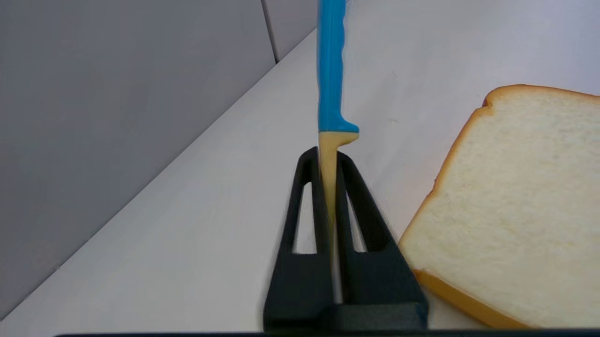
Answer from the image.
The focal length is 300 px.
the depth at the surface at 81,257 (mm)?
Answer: It's roughly 182 mm from the lens.
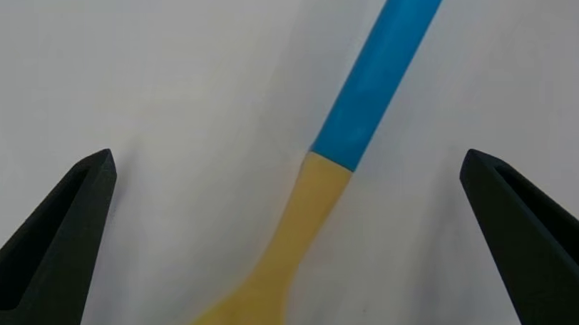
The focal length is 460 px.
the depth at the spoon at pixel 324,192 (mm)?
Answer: It's roughly 137 mm from the lens.
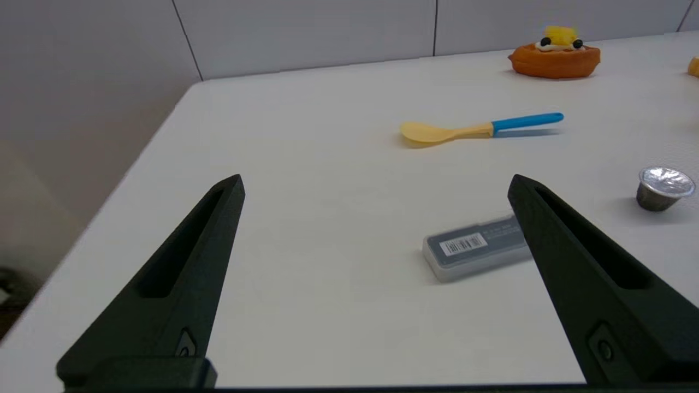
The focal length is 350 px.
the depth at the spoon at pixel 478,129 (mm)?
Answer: It's roughly 396 mm from the lens.
